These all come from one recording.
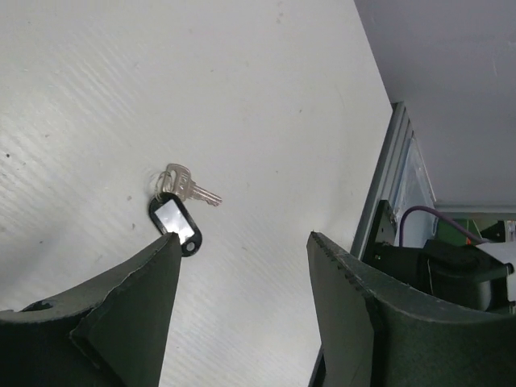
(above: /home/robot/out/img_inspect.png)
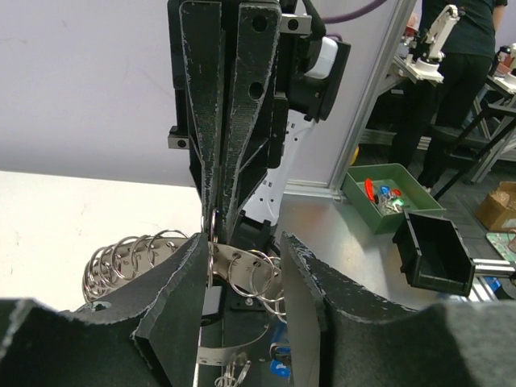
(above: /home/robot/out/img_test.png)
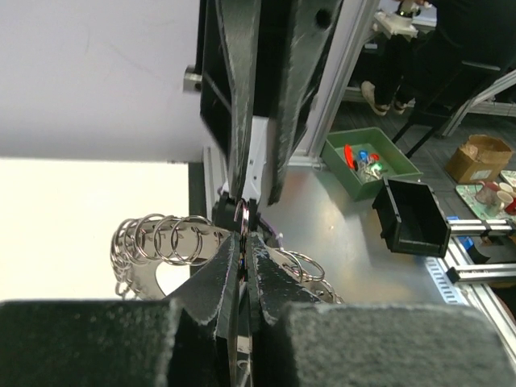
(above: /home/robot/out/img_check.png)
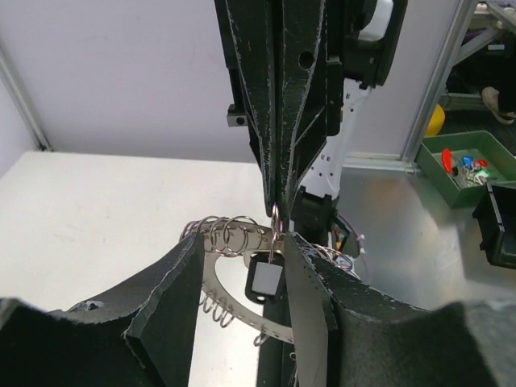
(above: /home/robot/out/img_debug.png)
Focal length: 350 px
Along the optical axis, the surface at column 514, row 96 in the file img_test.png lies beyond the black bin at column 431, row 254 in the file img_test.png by 43 inches.
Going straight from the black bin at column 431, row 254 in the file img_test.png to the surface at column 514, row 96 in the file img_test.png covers 63 inches.
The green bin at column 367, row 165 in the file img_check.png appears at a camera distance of 37 inches.
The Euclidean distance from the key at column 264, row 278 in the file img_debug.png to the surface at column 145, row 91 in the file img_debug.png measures 31 inches.
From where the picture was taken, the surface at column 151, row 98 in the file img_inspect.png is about 8 inches away.
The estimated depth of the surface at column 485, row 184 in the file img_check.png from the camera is 95 inches.
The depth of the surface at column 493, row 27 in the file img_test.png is 70 inches.
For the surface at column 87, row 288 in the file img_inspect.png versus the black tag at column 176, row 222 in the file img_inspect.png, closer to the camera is the surface at column 87, row 288 in the file img_inspect.png.
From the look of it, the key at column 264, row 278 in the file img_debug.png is 7 inches from the camera.
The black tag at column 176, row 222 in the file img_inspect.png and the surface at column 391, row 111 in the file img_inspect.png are 18 inches apart.
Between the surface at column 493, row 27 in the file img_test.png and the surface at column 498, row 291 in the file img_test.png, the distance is 63 inches.
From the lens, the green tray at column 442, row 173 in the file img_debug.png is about 32 inches away.
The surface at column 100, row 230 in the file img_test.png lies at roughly 28 inches from the camera.
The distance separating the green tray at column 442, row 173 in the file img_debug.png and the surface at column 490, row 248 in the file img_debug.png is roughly 8 inches.
